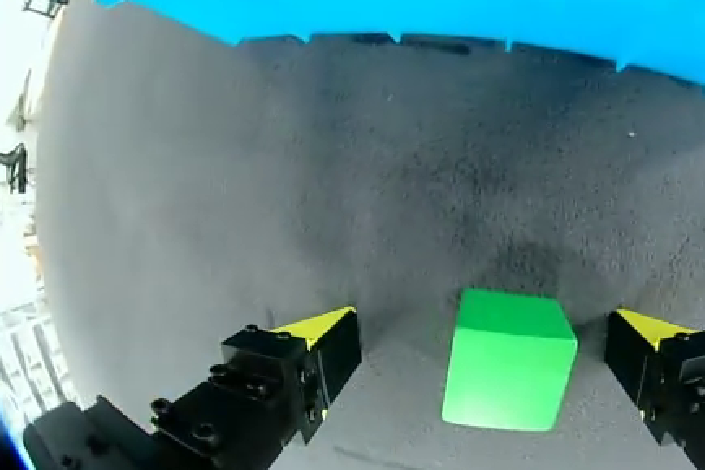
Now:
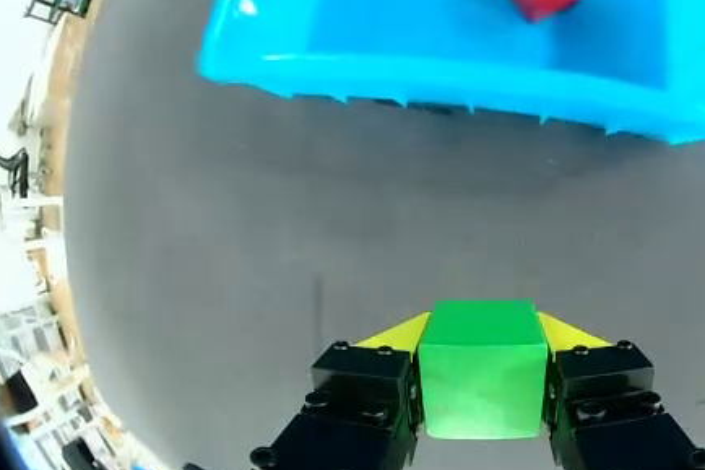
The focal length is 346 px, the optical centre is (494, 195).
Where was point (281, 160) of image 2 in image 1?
[224, 134]
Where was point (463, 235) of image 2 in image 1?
[492, 247]
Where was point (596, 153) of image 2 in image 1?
[691, 123]
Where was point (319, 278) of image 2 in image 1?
[275, 307]
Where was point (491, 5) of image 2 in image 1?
out of view
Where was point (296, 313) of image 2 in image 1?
hidden
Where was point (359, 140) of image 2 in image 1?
[328, 98]
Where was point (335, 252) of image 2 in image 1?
[294, 271]
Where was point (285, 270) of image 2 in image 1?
[232, 292]
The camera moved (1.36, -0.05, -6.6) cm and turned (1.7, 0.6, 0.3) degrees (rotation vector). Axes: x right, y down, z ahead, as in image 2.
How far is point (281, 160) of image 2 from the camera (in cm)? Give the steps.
Match in image 1: (224, 134)
Lens distortion: too large to triangulate
Depth ≈ 17.0 cm
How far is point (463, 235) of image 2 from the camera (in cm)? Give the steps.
Match in image 1: (492, 247)
Lens distortion: small
Without the rotation = (492, 247) rotated by (-1.7, -0.6, -0.3) degrees = (489, 258)
Shift in x = 489 - 463 = 26 px
Pixels from centre = 489 - 494 = -5 px
Depth = (focal length × move right - pixels from centre × move ahead) / shift = (346 × 1.36 - (-5) × (-6.6)) / 26 = (470.56 - 33) / 26 = 437.56 / 26 = 16.8 cm
